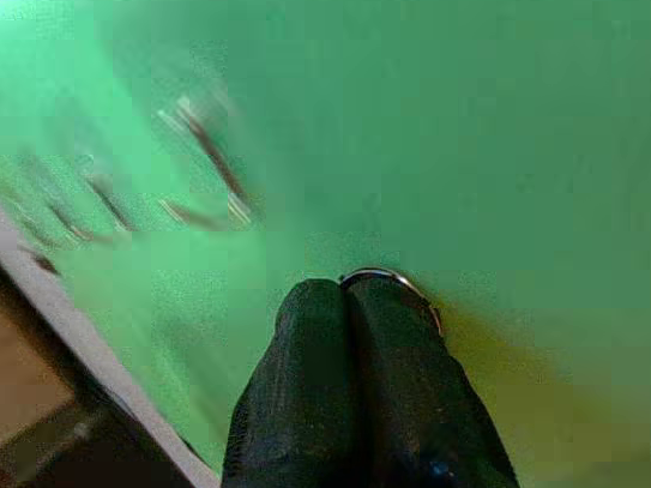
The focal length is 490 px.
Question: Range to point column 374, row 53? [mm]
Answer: The depth is 72 millimeters.

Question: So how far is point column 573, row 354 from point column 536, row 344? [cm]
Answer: Close to 0.6 centimeters.

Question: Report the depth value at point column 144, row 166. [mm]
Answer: About 143 millimeters from the camera.

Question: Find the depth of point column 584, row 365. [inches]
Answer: Roughly 3.2 inches.

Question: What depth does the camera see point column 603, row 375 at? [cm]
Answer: 8.0 centimeters, roughly.

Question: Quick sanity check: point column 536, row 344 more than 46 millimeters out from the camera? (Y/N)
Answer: Y.

